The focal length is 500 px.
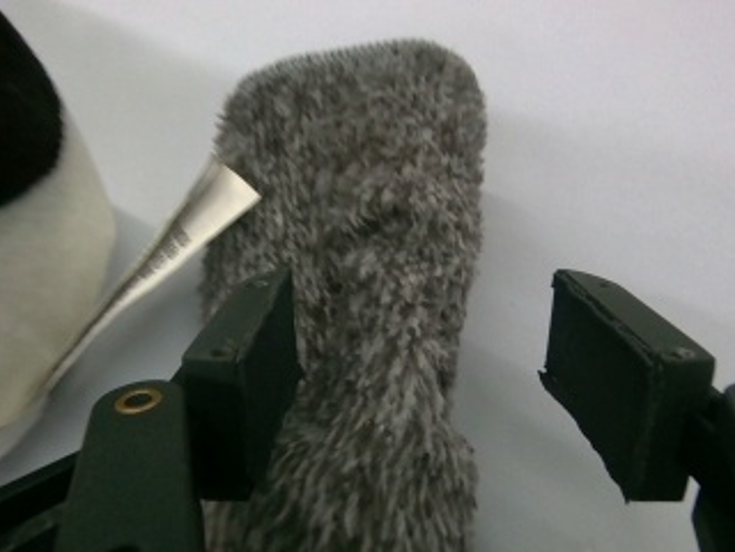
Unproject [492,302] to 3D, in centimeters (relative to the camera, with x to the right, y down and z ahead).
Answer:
(3.8, 0.8, 14.8)

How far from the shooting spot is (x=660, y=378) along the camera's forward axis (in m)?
0.07

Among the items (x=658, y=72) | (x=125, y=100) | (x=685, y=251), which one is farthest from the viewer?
(x=125, y=100)

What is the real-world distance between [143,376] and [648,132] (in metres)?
0.18

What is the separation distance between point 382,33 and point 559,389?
168mm

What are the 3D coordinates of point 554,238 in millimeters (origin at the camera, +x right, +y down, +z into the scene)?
(59, -12, 154)

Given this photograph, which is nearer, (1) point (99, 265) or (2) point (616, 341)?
(2) point (616, 341)

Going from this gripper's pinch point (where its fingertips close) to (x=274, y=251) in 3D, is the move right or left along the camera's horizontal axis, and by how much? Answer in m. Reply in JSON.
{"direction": "left", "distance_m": 0.036}

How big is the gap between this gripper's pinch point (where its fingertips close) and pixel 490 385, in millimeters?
40

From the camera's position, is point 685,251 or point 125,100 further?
point 125,100

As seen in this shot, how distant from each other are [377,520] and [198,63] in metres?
0.20

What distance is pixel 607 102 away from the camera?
174 millimetres

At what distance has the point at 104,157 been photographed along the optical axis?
0.20 meters

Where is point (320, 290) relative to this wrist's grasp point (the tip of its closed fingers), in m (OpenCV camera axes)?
(-0.023, -0.005, 0.005)

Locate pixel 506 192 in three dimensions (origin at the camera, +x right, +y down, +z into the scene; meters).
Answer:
(0.046, -0.028, 0.164)

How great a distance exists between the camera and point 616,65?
0.18 meters

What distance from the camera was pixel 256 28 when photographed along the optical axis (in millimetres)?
218

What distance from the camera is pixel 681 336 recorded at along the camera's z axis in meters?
0.07

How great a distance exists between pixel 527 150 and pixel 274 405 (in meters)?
0.13

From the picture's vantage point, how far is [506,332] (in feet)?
0.47

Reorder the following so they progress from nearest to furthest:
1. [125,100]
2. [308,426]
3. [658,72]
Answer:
1. [308,426]
2. [658,72]
3. [125,100]

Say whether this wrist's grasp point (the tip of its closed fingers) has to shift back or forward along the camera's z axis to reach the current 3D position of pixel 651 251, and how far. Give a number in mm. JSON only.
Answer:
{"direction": "forward", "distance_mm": 36}

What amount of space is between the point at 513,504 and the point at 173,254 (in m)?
0.11

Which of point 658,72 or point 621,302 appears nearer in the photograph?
point 621,302

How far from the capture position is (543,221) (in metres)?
0.16

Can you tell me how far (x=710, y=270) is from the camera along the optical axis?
5.61 inches

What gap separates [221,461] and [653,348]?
0.06 meters
